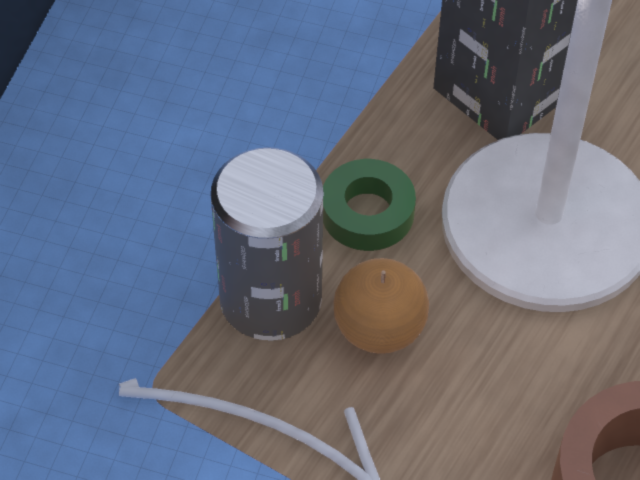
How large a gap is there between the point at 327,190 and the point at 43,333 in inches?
8.20

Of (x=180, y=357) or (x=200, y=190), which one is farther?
(x=200, y=190)

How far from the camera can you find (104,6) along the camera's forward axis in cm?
115.8

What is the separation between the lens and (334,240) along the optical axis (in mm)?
1036

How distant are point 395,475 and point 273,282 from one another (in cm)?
13.8

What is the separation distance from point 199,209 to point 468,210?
0.181 metres

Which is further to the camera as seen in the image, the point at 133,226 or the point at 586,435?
the point at 133,226

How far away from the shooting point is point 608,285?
1.000 metres

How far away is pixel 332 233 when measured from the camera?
1034mm

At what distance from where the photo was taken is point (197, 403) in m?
0.959

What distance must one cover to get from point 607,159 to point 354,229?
18.4 centimetres

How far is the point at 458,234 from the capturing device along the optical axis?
1022mm

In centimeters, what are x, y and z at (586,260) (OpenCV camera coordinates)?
(17.3, 1.3, 101.1)

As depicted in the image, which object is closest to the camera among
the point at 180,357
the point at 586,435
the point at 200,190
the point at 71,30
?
the point at 586,435

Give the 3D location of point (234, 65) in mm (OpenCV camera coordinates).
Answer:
(-62, -126, 1125)

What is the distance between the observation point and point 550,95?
108.1cm

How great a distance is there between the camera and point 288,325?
3.198ft

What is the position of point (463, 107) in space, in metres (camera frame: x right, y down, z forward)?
(0.101, -0.093, 1.095)

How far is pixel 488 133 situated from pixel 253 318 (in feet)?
0.773

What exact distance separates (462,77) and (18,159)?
0.312m

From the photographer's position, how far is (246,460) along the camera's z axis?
3.094 feet

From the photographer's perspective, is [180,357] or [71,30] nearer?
[180,357]

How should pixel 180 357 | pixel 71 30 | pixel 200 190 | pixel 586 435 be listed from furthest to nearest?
pixel 71 30
pixel 200 190
pixel 180 357
pixel 586 435
